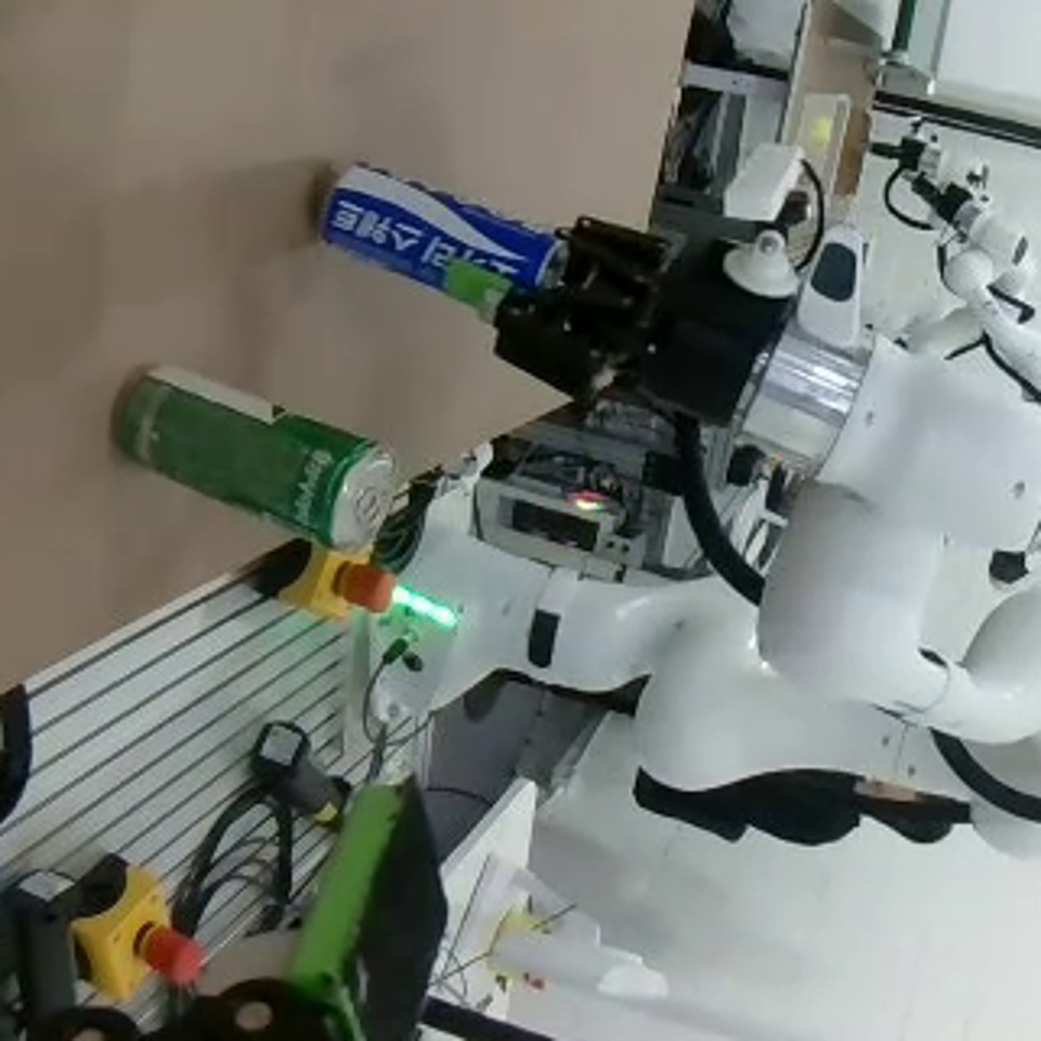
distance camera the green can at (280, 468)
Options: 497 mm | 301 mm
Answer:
497 mm
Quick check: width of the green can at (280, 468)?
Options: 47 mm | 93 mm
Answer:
47 mm
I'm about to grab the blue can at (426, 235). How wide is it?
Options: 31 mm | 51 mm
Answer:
51 mm
